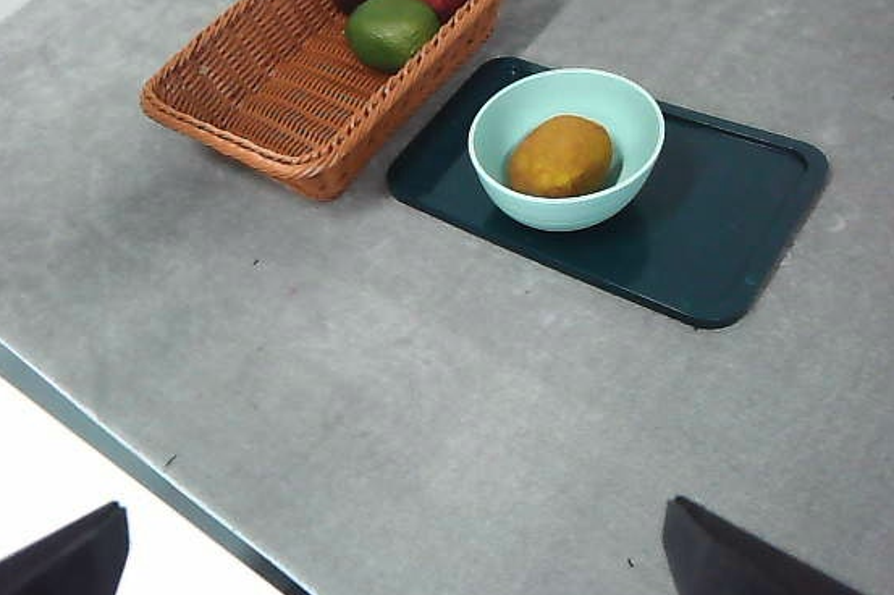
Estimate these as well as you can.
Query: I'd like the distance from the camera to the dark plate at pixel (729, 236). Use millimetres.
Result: 460 millimetres
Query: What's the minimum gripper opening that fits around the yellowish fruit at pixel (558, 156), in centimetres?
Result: 6.5 centimetres
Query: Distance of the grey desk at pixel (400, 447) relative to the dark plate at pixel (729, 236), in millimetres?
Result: 246 millimetres
